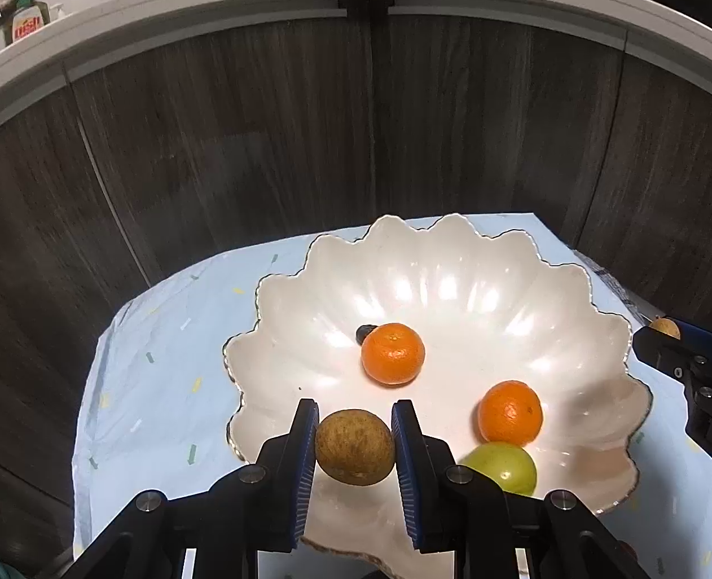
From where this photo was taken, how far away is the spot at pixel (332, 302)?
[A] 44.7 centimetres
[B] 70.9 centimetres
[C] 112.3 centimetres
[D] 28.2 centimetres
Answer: D
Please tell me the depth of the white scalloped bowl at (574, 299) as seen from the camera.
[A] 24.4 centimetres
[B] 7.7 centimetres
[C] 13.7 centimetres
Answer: A
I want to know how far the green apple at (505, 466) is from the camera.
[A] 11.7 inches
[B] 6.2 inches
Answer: B
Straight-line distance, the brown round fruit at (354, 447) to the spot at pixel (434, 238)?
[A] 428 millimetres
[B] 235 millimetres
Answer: B
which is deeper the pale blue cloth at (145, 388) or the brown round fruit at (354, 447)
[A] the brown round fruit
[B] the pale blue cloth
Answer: B
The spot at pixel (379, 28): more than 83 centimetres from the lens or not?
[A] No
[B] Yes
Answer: A
